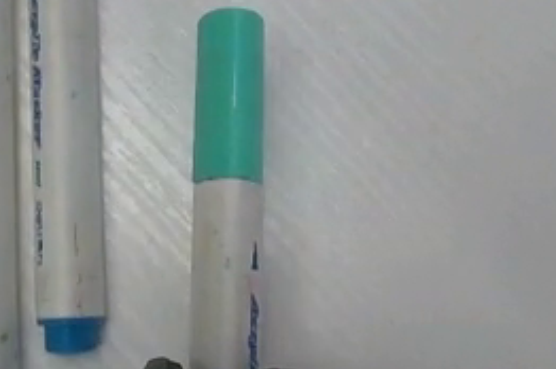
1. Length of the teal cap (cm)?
I'd put the teal cap at 3.0 centimetres.
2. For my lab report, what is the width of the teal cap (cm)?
About 1.1 centimetres, judging by the image.
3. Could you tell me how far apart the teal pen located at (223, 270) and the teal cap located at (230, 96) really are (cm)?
Around 3.0 centimetres, point to point.
